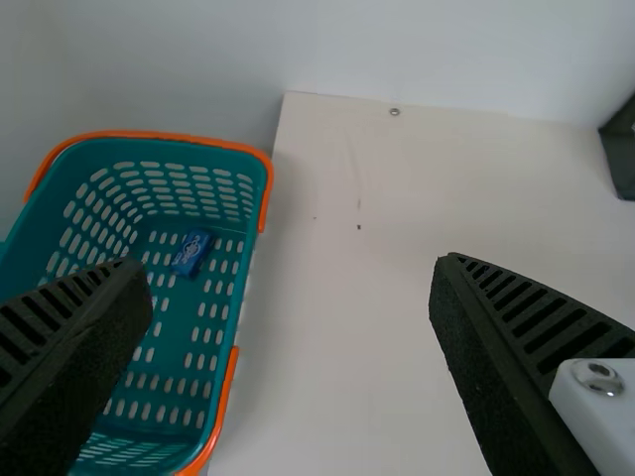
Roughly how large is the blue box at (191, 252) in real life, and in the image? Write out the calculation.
Real size ≈ 7.8 cm
Edge pixels: (180, 275), (203, 231)
Size in pixels = √((203 - 180)² + (275 - 231)²) = 50 px
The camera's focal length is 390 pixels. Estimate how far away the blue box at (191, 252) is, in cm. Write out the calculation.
Depth = focal length × real size / size in pixels = 390 × 7.8 / 50 = 60.8 cm
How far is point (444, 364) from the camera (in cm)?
42.4
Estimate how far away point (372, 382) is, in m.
0.41
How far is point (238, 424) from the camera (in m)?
0.39
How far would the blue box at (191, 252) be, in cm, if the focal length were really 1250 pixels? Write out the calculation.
Depth = focal length × real size / size in pixels = 1250 × 7.8 / 50 = 195.0 cm
